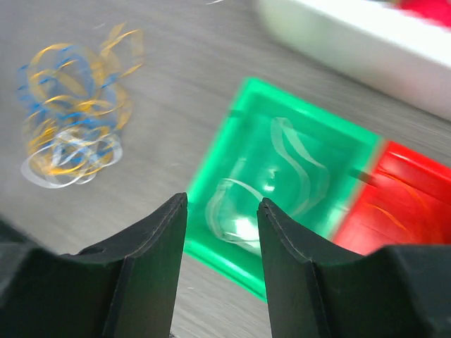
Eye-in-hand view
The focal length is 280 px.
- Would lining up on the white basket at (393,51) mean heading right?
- Yes
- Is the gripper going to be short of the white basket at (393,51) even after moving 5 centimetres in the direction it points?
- Yes
